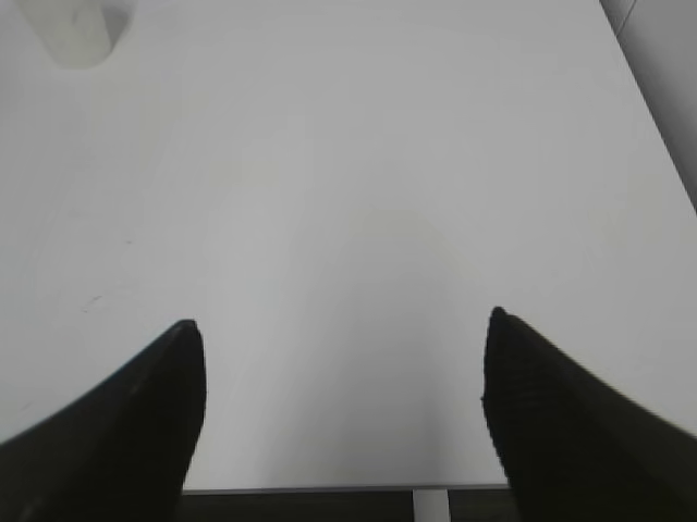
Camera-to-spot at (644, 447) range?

71mm

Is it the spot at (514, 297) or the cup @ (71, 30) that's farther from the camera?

The cup @ (71, 30)

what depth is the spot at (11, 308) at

359mm

